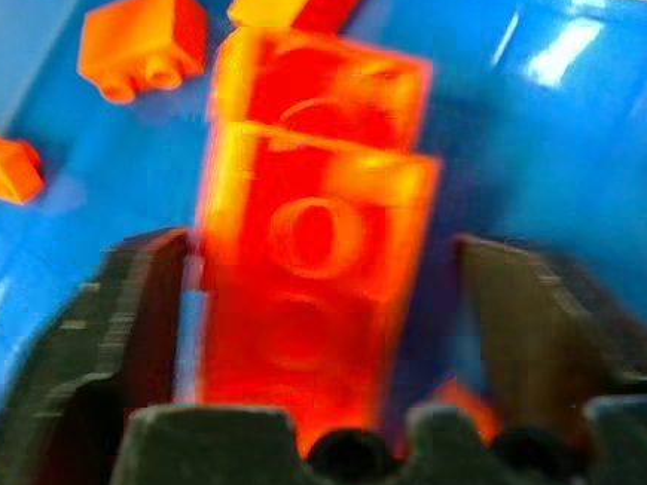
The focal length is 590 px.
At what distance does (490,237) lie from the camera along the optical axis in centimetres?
10.9

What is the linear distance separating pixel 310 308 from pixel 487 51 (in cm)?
7.0

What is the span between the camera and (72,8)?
7.25 inches

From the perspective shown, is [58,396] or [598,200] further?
[598,200]

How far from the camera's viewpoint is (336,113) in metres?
0.105

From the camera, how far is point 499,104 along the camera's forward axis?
0.122 metres

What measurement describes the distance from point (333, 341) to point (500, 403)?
29 mm

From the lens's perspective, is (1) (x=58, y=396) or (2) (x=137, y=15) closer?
(1) (x=58, y=396)

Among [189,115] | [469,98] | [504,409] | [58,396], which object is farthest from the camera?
[189,115]

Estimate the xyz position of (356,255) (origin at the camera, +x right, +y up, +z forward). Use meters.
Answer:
(0.005, -0.002, 0.100)

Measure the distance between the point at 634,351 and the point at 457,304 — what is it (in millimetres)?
39

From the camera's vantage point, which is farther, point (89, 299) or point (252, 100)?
point (252, 100)

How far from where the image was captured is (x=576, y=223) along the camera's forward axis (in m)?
0.108

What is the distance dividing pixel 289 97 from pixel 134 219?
0.228 feet

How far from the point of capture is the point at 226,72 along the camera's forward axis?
0.105m

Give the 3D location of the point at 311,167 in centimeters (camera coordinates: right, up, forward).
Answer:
(-0.2, 1.3, 9.9)

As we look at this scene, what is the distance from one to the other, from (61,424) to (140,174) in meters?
0.109

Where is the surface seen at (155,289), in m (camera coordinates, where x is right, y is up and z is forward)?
(-0.026, -0.007, 0.090)

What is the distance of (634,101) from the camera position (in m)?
0.114

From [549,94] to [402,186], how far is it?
4.2 cm

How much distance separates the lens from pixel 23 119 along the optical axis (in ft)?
0.590

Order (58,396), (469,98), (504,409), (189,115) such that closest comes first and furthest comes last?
(58,396), (504,409), (469,98), (189,115)

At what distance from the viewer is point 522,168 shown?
4.54 inches
